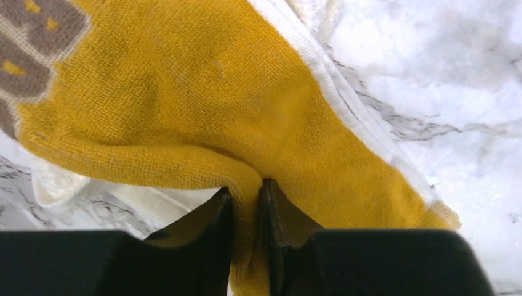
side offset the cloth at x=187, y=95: Left by 0.028 m
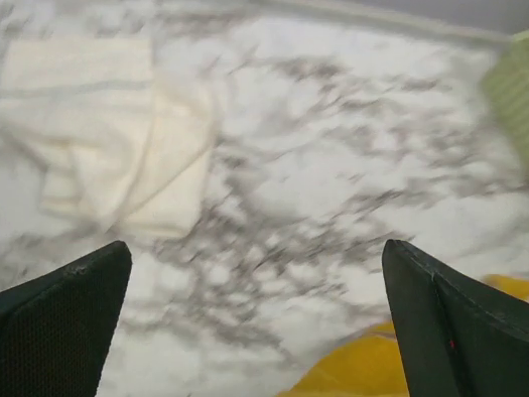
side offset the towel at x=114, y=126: Left by 0.160 m
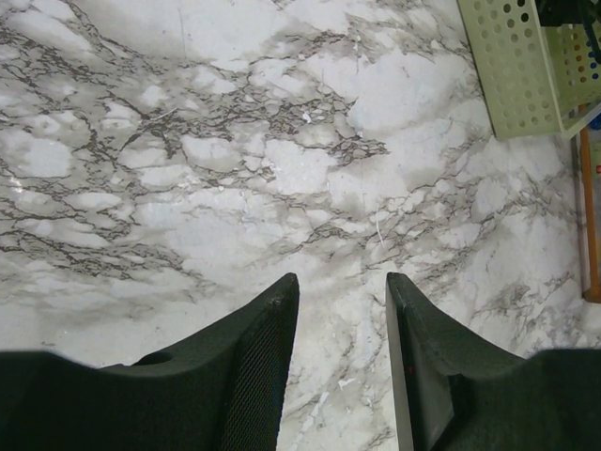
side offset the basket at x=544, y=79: Right by 0.197 m
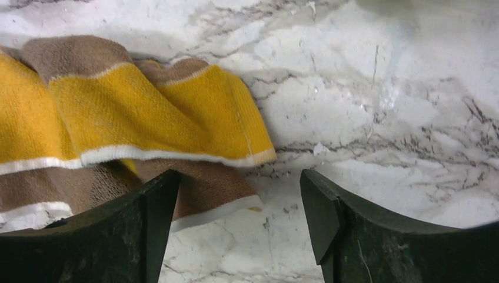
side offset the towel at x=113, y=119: Left by 0.064 m
